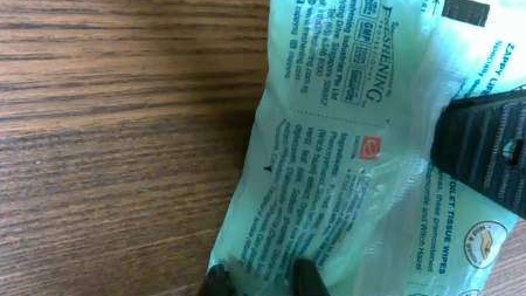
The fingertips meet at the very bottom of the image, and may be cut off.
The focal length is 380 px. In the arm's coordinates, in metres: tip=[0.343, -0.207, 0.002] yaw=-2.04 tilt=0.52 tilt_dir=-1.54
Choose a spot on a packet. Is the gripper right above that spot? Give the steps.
Packet: at (402, 36)
Spot straight below the gripper: (268, 284)
Gap right in the picture: about 0.025 m
Gap up in the picture: about 0.060 m
Picture right, in the arm's axes = (cos(yaw), sin(yaw)) = (cos(-2.04), sin(-2.04)) = (-0.452, -0.892)
Picture up, in the arm's axes = (-sin(yaw), cos(yaw)) = (0.892, -0.452)
Move = gap right * picture right + gap up * picture up = 0.025 * (-0.452, -0.892) + 0.060 * (0.892, -0.452) = (0.042, -0.049) m
Goal = tip + move = (0.343, -0.207) + (0.042, -0.049) = (0.385, -0.256) m
Distance to move = sqrt(0.042^2 + (-0.049)^2) = 0.065 m
Lined up (within 0.02 m)? 0.065 >= 0.02, so no
